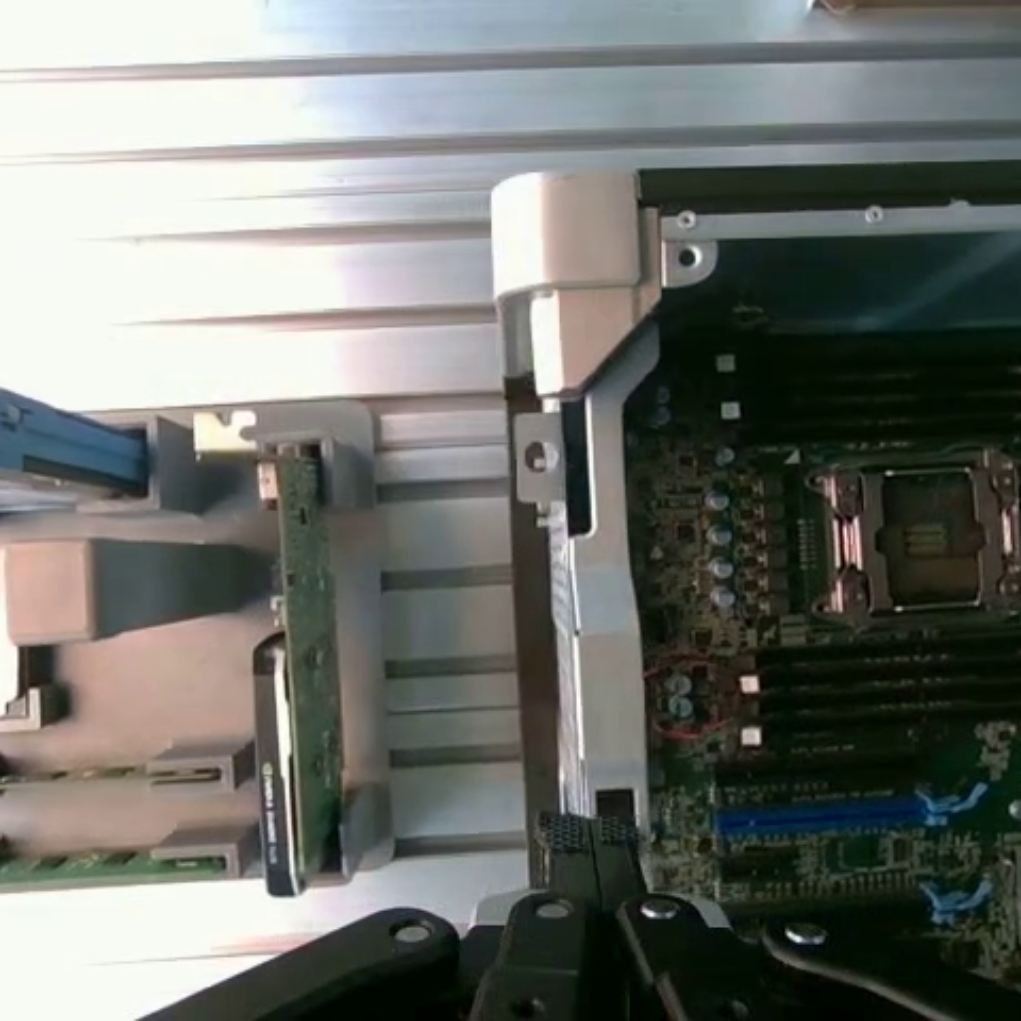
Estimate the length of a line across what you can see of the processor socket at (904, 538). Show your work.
Actual span ≈ 8.5 cm
Opposite edges: (831, 545), (1020, 528)
Span in pixels = √((1020 - 831)² + (545 - 528)²) = 190 px
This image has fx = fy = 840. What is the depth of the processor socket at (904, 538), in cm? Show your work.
Depth = focal length · actual span / span in pixels = 840 · 8.5 / 190 = 37.6 cm
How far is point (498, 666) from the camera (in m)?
0.380
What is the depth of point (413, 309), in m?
0.385
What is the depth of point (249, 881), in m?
0.369
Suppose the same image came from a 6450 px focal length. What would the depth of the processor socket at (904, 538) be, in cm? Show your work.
Depth = focal length · actual span / span in pixels = 6450 · 8.5 / 190 = 288.6 cm
